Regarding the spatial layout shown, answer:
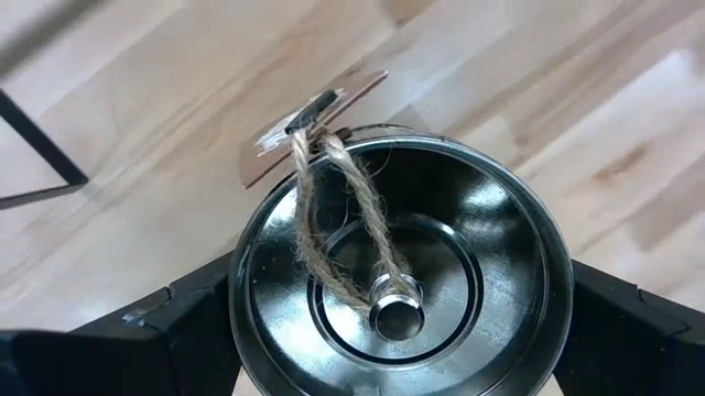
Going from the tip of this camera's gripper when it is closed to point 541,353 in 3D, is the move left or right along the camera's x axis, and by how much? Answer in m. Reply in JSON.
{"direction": "right", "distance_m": 0.033}

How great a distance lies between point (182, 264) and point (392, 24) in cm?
23.1

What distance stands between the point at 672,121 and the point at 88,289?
46.8 centimetres

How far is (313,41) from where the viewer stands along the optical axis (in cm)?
24.8

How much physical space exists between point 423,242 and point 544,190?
0.233 metres

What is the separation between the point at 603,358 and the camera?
0.070 meters

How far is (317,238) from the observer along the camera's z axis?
8.3 centimetres

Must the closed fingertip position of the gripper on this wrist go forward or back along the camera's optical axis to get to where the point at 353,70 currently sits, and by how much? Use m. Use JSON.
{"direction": "forward", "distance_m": 0.145}

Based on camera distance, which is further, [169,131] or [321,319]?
[169,131]

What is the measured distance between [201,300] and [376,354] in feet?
0.142

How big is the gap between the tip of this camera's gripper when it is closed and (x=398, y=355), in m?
0.029

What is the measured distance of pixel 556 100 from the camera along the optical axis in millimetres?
266

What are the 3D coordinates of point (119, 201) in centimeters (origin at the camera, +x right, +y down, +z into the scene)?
(-16.9, 0.0, 25.4)

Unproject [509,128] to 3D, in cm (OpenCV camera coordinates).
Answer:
(11.5, -5.5, 26.6)

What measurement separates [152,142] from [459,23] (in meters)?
0.233

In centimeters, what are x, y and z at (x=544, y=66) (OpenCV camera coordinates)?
(14.0, -10.0, 26.1)

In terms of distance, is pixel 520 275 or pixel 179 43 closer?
pixel 520 275

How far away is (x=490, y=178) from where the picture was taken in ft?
0.260

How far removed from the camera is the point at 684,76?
0.276 m

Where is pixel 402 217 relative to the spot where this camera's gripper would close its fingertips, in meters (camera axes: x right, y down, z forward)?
(0.001, -0.015, -0.024)

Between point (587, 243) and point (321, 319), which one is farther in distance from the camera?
point (587, 243)

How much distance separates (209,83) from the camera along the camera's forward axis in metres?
0.246

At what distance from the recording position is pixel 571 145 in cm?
27.4

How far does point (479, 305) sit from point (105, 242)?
0.273m

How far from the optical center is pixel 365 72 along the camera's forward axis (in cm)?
25.7
